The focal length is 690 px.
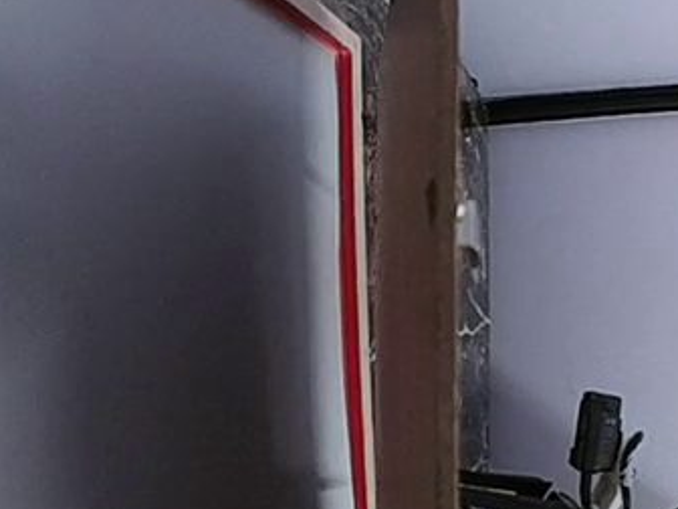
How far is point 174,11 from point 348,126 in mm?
186

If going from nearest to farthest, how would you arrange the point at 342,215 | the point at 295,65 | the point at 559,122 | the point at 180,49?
1. the point at 180,49
2. the point at 295,65
3. the point at 342,215
4. the point at 559,122

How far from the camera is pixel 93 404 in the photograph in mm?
239

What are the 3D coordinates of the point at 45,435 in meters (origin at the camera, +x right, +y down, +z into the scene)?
(-0.101, 0.060, 0.216)

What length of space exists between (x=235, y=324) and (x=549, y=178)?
723 mm

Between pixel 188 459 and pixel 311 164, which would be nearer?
pixel 188 459

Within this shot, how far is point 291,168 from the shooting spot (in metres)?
0.394

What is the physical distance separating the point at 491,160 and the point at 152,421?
31.57 inches

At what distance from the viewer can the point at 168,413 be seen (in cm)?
27.8

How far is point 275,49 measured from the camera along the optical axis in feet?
1.237

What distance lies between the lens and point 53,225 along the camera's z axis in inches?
8.93

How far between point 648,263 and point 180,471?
0.764 metres

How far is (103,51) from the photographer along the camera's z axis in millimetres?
251

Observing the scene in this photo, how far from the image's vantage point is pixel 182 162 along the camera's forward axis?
29.8cm

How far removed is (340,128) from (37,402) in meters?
0.293

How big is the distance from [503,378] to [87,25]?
778mm

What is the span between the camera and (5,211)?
208 mm

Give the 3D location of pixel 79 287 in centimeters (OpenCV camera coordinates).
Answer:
(-9.3, 1.2, 23.8)

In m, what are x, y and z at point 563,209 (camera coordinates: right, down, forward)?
(0.314, -0.064, 0.931)

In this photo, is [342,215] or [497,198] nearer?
[342,215]

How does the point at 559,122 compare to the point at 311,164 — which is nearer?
the point at 311,164

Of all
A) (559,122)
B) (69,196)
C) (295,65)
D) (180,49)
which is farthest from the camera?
(559,122)

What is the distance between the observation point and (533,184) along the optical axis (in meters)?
0.956
